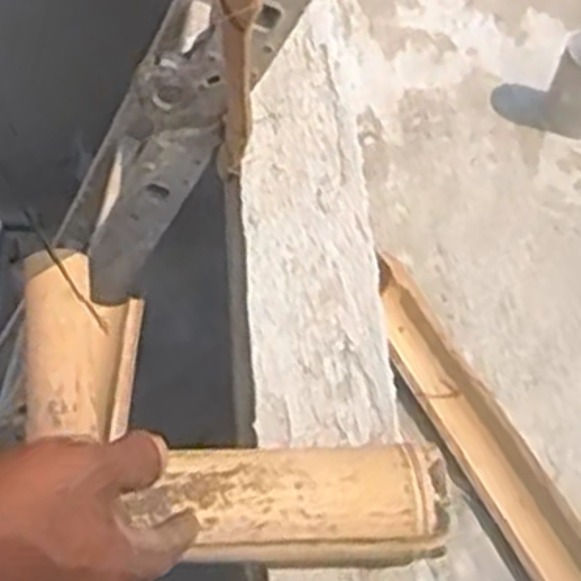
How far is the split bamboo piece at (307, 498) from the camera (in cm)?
82.4
